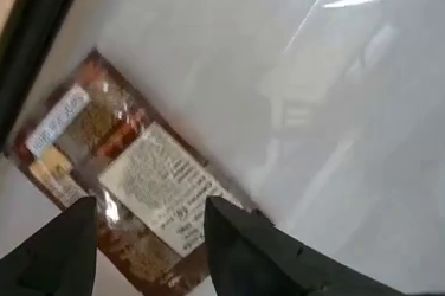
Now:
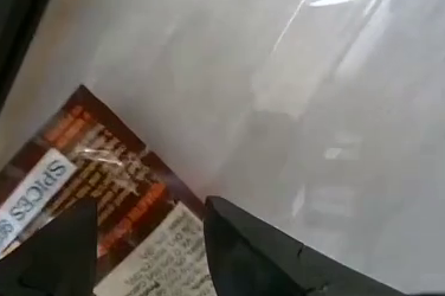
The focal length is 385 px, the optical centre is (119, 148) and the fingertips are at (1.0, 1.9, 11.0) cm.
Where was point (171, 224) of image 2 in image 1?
[148, 136]
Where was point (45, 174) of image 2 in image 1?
[71, 102]
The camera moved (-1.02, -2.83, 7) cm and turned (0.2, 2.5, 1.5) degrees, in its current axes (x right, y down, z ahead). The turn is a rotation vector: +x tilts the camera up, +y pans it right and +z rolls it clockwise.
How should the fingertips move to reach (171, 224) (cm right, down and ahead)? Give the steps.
Same point in image 1: (148, 136)
Lens distortion: small
Corrected for the turn = (148, 136) rotated by (-0.2, -2.5, -1.5) degrees = (131, 137)
Disparity in y = 137 - 224 = -87 px
Pixels from centre = 137 - 148 = -11 px
Depth = (focal length · move down - pixels from centre · move ahead) / disparity = (385 · (-2.83) - (-11) · 7) / (-87) = (-1089.55 - (-77)) / (-87) = -1012.55 / (-87) = 11.6 cm
Right of the camera = (x - centre x) · depth / focal length = (171 - 119) · 11.6 / 385 = 1.6 cm
Down from the camera = (y - centre y) · depth / focal length = (224 - 148) · 11.6 / 385 = 2.3 cm
Offset = (right, down, depth) - fingertips = (1.6, 2.3, 11.6) - (1.0, 1.9, 11.0) = (0.6, 0.4, 0.6) cm
Would the fingertips close on that exact spot? yes
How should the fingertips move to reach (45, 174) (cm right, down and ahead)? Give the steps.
Same point in image 1: (71, 102)
Lens distortion: small
Corrected for the turn = (71, 102) rotated by (-0.2, -2.5, -1.5) degrees = (53, 105)
Disparity in y = 105 - 174 = -69 px
Pixels from centre = 105 - 148 = -43 px
Depth = (focal length · move down - pixels from centre · move ahead) / disparity = (385 · (-2.83) - (-43) · 7) / (-69) = (-1089.55 - (-301)) / (-69) = -788.55 / (-69) = 11.4 cm
Right of the camera = (x - centre x) · depth / focal length = (45 - 119) · 11.4 / 385 = -2.2 cm
Down from the camera = (y - centre y) · depth / focal length = (174 - 148) · 11.4 / 385 = 0.8 cm
Offset = (right, down, depth) - fingertips = (-2.2, 0.8, 11.4) - (1.0, 1.9, 11.0) = (-3.2, -1.1, 0.4) cm
Would the fingertips close on that exact spot? maybe
